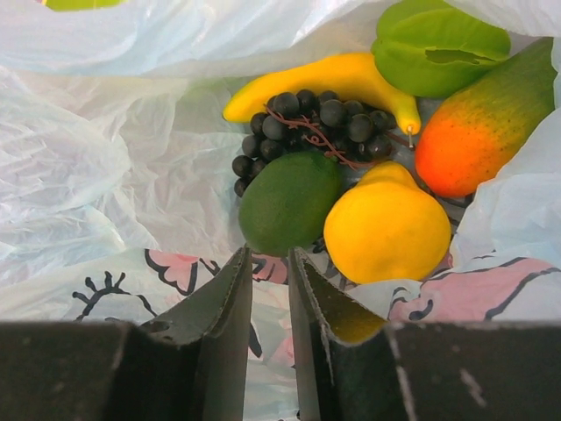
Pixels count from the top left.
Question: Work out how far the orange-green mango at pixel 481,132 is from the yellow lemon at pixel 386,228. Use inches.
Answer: 3.1 in.

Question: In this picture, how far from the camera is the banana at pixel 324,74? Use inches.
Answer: 10.8 in.

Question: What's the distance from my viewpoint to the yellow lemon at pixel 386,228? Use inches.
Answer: 8.7 in.

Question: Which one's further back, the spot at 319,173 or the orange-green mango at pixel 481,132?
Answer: The spot at 319,173.

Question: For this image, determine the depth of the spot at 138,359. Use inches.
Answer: 1.5 in.

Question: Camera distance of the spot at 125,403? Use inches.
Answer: 1.4 in.

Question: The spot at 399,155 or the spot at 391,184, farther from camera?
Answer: The spot at 399,155.

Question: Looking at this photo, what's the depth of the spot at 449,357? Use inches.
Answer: 1.3 in.

